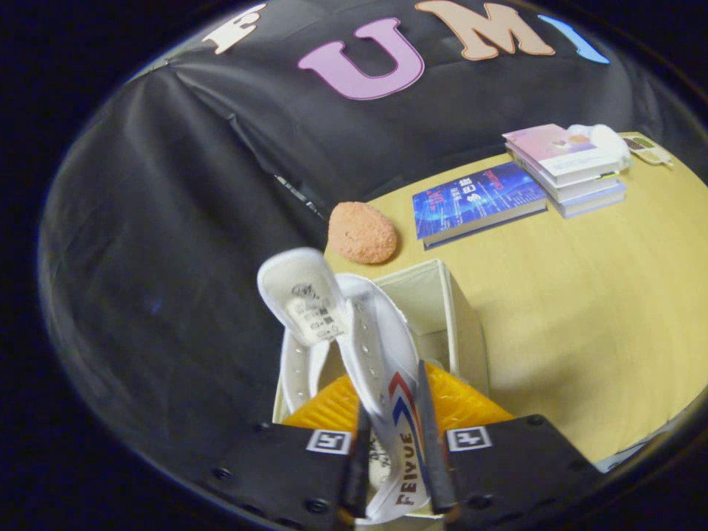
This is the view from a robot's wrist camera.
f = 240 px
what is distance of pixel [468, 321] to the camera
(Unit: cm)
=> 21.8 cm
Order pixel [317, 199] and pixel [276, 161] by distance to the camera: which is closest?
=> pixel [276, 161]
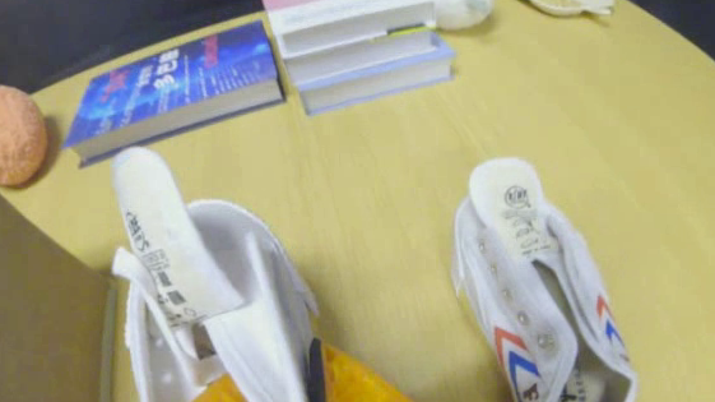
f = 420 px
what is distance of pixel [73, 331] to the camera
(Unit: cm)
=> 23.3 cm
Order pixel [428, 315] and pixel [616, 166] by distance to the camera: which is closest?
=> pixel [428, 315]
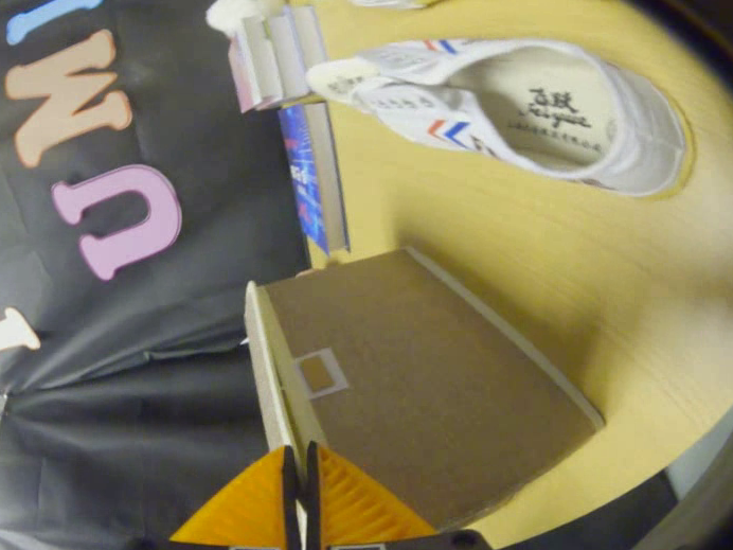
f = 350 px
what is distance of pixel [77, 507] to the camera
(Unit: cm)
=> 44.4 cm
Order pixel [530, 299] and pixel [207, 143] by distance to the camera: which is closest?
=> pixel [530, 299]
